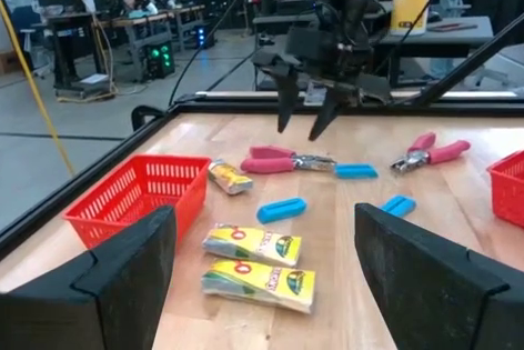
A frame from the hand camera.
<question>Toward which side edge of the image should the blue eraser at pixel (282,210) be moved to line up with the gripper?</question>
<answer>left</answer>
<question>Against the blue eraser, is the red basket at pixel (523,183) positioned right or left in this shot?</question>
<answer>right</answer>
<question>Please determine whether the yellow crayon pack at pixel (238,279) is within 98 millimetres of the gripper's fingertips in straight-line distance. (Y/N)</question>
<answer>N</answer>
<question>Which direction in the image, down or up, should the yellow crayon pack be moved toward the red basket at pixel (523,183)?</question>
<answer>up</answer>
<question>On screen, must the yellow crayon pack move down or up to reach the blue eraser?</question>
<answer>up</answer>
